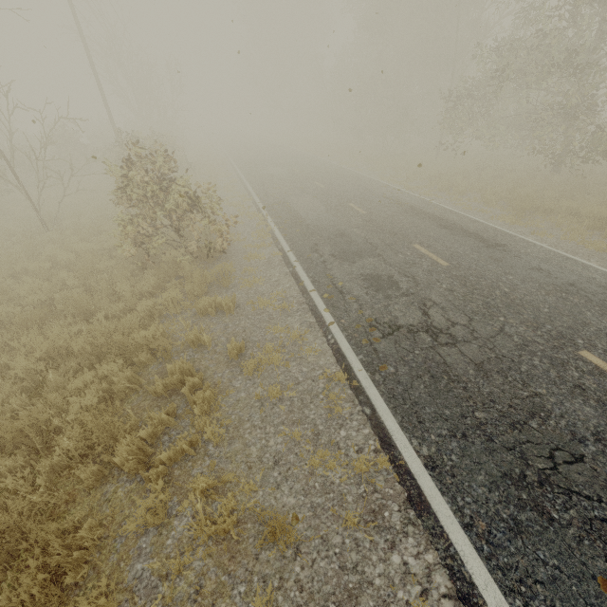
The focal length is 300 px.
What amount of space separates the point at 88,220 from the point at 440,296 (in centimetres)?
1359

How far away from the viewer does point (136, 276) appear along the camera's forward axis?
9.23 meters

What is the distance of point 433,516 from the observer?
10.9 feet

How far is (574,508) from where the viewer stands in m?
3.23

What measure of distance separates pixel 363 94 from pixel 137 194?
1130 inches

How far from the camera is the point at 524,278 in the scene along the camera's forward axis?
7.23 metres

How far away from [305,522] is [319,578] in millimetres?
504

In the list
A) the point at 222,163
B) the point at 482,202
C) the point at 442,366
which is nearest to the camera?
the point at 442,366

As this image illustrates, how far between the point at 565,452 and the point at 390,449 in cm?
208

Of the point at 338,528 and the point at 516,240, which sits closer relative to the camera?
the point at 338,528

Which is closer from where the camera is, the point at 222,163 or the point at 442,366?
the point at 442,366

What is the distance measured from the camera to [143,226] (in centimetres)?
842

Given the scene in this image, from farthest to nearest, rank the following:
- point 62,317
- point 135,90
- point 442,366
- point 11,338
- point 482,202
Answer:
point 135,90 → point 482,202 → point 62,317 → point 11,338 → point 442,366

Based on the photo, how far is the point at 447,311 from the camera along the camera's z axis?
6.24 metres

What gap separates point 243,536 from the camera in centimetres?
335

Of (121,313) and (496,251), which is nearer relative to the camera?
(121,313)

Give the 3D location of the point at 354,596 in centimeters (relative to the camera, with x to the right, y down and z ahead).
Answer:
(49, 280, 290)

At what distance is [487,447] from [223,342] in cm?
469

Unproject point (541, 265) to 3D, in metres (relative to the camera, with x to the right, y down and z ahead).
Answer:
(6.14, -0.99, 7.84)

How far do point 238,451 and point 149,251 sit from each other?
22.4ft

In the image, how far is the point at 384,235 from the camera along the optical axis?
9883 mm

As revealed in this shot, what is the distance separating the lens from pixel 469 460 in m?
3.74

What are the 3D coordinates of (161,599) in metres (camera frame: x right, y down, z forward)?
(-1.38, 2.88, 2.95)
